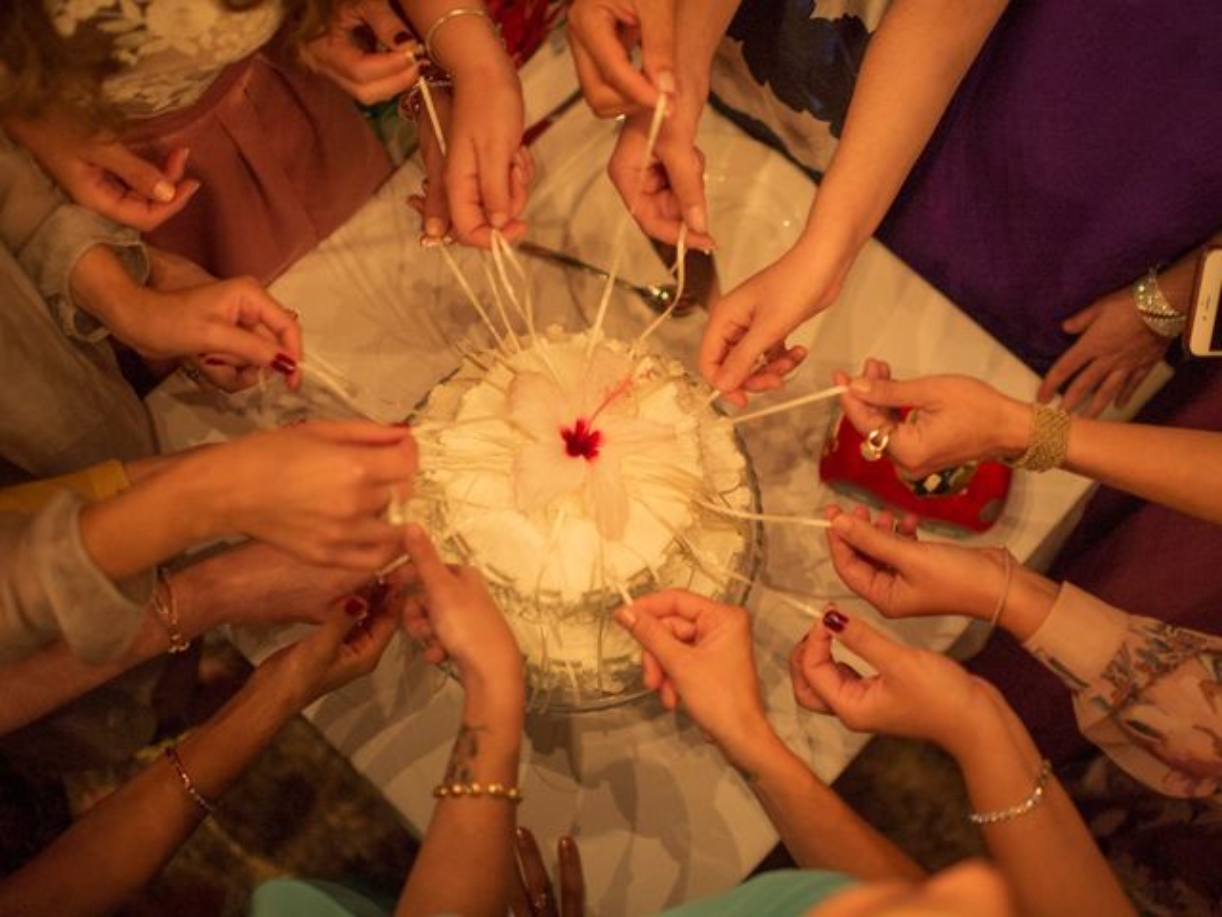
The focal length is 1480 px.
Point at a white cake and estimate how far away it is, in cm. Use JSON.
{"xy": [585, 497], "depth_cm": 98.9}
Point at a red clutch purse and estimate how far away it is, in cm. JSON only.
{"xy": [921, 497], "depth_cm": 117.1}
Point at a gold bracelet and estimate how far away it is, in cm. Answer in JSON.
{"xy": [168, 612], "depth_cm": 110.6}
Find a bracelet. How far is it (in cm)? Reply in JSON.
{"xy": [478, 791], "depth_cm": 95.8}
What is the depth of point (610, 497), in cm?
98.3
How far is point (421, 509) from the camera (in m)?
1.033
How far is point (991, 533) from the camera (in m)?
1.195
